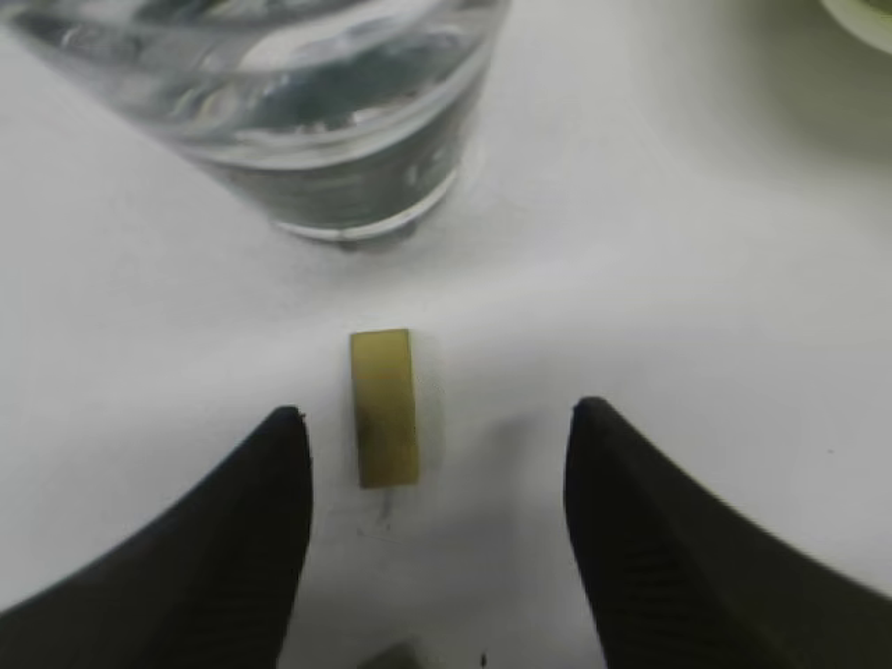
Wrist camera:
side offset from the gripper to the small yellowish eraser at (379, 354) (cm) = 1.2 to the left
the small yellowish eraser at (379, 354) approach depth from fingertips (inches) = 0.7
